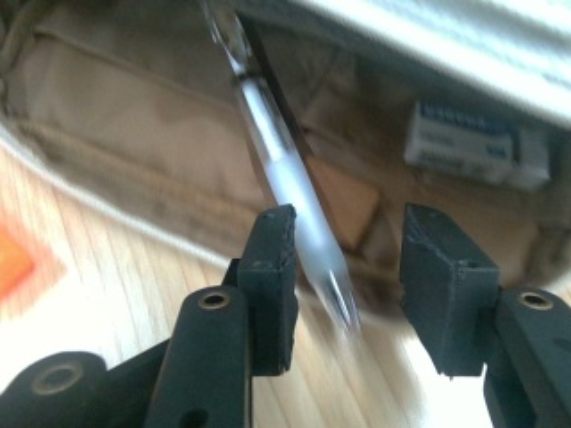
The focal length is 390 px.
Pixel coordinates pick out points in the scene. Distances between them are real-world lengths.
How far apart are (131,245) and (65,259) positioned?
22mm

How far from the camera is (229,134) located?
143 mm

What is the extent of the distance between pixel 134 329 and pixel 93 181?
0.182ft

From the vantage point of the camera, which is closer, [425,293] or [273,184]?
[425,293]

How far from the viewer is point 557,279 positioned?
11.4 cm

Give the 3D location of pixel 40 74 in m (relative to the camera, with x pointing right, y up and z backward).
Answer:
(-0.095, 0.055, -0.158)

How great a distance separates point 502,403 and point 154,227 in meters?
0.112

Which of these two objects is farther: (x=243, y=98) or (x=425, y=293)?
(x=243, y=98)

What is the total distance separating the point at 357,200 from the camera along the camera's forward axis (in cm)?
12.4

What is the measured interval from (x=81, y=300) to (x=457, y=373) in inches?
4.41

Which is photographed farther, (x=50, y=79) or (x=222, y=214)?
(x=50, y=79)

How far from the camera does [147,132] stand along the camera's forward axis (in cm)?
14.6

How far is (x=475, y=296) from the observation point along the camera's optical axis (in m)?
0.069

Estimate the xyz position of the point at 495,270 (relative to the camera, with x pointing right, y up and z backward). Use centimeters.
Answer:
(3.8, -1.0, -6.7)

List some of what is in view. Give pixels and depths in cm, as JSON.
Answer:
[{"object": "translucent pen", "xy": [284, 168], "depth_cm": 11.0}, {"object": "eraser-like white block", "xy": [479, 141], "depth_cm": 11.8}, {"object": "open pencil case", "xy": [204, 168], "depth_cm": 13.9}]

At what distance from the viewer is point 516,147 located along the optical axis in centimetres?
11.7

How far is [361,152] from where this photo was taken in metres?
0.132

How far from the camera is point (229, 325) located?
0.063m
